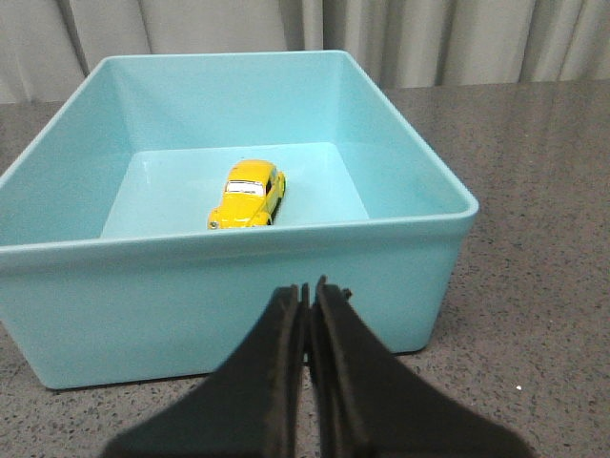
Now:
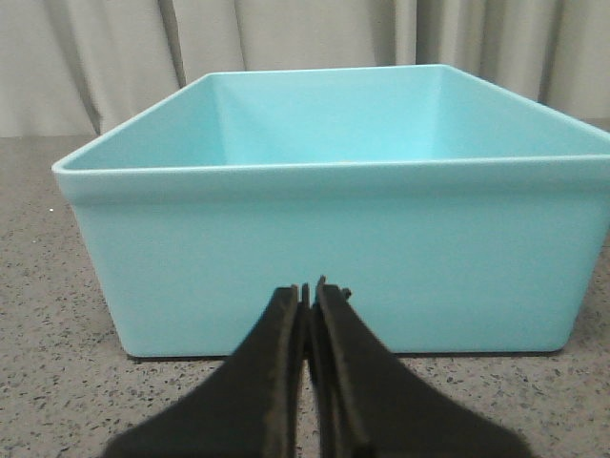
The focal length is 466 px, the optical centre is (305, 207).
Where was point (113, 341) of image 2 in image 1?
[29, 372]
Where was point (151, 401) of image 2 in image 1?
[71, 433]
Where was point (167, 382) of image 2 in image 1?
[86, 411]
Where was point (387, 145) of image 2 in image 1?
[294, 127]
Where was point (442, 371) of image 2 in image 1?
hidden
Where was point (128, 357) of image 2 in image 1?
[46, 389]
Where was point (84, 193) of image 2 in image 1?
out of view
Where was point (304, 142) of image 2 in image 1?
[213, 125]
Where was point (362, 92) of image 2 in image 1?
[268, 76]
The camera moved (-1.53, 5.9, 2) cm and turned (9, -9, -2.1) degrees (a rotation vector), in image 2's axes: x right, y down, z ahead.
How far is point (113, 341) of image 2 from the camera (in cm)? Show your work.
In image 1: (29, 372)
Lens distortion: small
With the camera's turn undone = (29, 372) rotated by (-9, 9, 2.1) degrees = (99, 434)
Parallax in y = 434 − 341 = 93 px
Pixels from centre = 434 − 207 = 227 px
Depth = (focal length × move down − pixels from centre × move ahead) / parallax = (466 × 5.9 − 227 × 2) / 93 = (2749.4 − 454) / 93 = 2295.4 / 93 = 24.7 cm
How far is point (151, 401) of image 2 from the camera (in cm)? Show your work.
In image 1: (71, 433)
Lens distortion: small
With the camera's turn undone = (71, 433) rotated by (-9, 9, 2.1) degrees = (131, 504)
Parallax in y = 504 − 401 = 103 px
Pixels from centre = 504 − 207 = 297 px
Depth = (focal length × move down − pixels from centre × move ahead) / parallax = (466 × 5.9 − 297 × 2) / 103 = (2749.4 − 594) / 103 = 2155.4 / 103 = 20.9 cm
